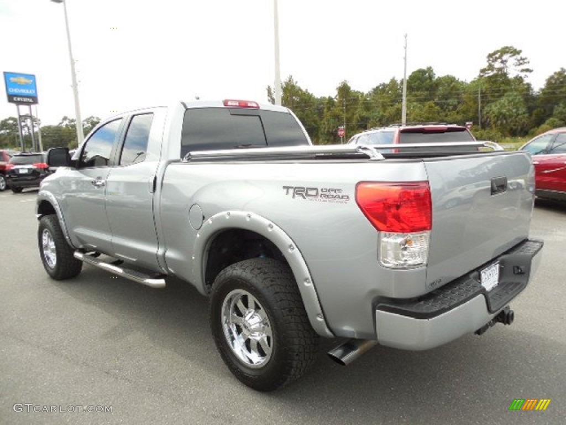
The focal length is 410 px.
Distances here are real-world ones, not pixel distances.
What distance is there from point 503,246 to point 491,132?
6352cm

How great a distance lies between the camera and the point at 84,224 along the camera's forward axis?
4273 mm

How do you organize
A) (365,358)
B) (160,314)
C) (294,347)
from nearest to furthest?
(294,347) < (365,358) < (160,314)

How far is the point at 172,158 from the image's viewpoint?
3.25m

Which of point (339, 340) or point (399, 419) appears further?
point (339, 340)

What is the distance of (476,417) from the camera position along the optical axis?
233 cm

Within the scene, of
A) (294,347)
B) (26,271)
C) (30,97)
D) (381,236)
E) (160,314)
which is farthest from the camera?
(30,97)

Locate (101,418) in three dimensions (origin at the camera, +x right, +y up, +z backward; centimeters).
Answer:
(-109, -123, -244)

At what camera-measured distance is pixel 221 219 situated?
2631 mm

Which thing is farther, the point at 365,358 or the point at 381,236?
the point at 365,358

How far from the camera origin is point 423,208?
194 cm

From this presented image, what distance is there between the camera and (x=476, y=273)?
239 cm

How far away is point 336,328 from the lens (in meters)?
2.22

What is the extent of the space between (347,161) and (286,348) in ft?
3.67

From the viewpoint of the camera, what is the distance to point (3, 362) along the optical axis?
10.2 ft

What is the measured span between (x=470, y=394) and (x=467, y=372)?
277mm

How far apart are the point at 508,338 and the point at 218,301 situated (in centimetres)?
232

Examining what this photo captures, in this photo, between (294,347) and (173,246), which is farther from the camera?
(173,246)

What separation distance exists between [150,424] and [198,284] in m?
0.95

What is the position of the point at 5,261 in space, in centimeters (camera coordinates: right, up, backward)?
(-415, -73, -608)

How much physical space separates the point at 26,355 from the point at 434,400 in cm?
305

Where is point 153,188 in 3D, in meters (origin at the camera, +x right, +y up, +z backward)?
(-1.03, 0.19, -3.23)

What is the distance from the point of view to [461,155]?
7.66 ft
